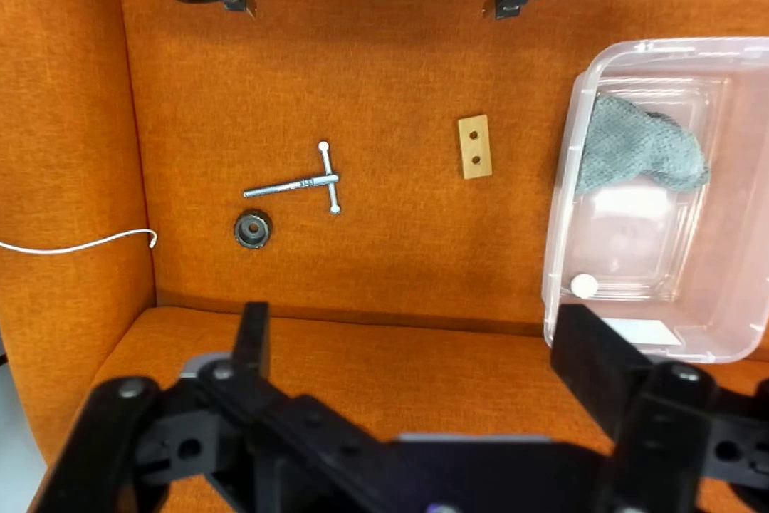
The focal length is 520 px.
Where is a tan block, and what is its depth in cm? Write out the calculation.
Location: (475, 147)
Endpoints: (472, 116), (477, 177)
Apparent size = √((477 − 472)² + (177 − 116)²) = 61 px
Real size ≈ 9.0 cm
Depth = focal length × real size ÷ apparent size = 520 × 9.0 ÷ 61 = 76.7 cm
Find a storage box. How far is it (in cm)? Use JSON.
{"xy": [631, 243], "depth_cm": 79.7}
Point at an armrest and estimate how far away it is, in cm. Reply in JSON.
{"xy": [47, 142], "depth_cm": 71.9}
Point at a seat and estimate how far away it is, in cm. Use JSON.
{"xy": [403, 249], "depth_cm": 84.6}
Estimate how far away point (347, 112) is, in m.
0.787
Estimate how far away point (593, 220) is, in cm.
79.4
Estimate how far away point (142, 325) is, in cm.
86.4
